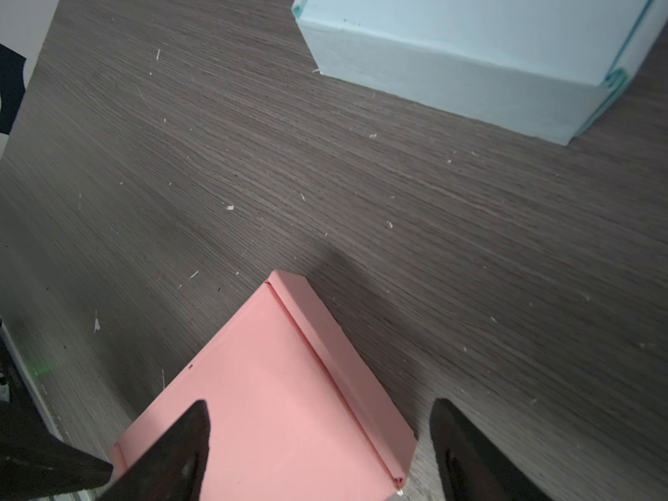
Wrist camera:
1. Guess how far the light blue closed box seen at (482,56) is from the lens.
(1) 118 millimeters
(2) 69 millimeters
1
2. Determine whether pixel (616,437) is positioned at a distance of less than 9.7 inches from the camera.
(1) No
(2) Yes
2
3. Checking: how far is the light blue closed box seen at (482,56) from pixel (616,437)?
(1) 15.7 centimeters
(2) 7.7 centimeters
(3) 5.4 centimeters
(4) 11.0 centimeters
1
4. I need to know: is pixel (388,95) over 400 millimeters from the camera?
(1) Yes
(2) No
2
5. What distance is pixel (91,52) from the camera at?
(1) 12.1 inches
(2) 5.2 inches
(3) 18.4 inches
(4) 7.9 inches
1
